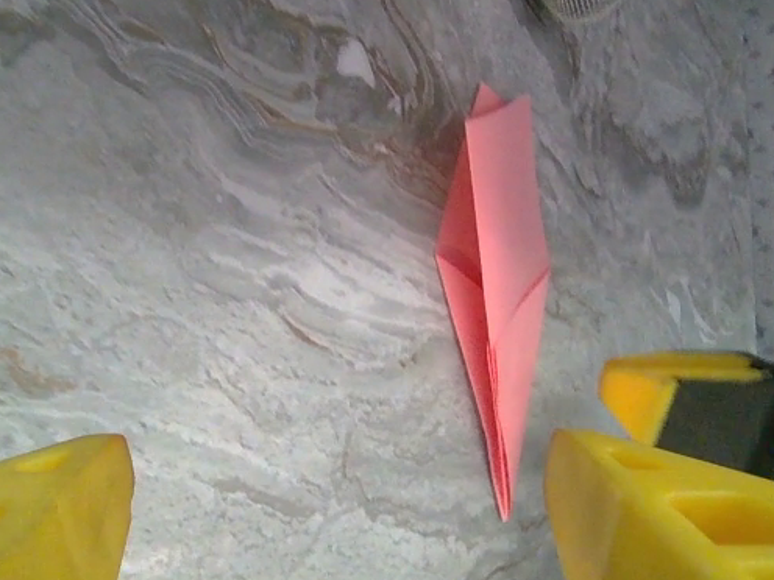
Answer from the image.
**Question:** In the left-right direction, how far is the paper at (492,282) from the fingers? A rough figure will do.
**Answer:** 0.07 meters right

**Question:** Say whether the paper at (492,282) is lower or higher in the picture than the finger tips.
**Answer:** higher

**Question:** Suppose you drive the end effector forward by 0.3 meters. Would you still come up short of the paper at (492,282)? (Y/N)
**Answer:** N

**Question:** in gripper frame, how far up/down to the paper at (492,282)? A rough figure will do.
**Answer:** 0.07 meters down

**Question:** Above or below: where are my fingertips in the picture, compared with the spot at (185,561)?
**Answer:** above

